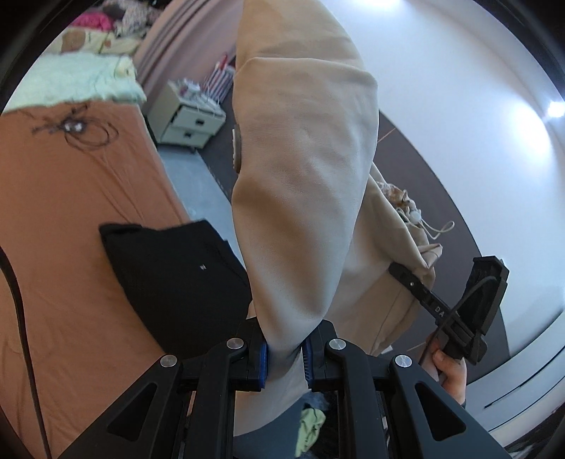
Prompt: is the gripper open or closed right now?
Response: it looks closed, pinching the cloth between its jaws.

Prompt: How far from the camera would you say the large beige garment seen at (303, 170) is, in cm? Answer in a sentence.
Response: The distance from the camera to the large beige garment seen at (303, 170) is 8.0 centimetres.

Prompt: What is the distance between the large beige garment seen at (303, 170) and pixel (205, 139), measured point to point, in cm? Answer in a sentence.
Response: The large beige garment seen at (303, 170) and pixel (205, 139) sit about 145.2 centimetres from each other.

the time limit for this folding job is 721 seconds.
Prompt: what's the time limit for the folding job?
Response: the time limit is 721 seconds.

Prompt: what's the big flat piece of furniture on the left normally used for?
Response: sleeping on

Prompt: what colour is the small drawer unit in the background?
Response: it's white or a pale grey.

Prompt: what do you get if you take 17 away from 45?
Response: 45 minus 17 is 28.

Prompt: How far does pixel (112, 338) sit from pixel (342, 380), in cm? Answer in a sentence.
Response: A straight line from pixel (342, 380) to pixel (112, 338) would be 39.4 centimetres long.

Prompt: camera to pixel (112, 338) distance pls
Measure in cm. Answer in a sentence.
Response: The camera sees pixel (112, 338) at a depth of 26.2 centimetres.

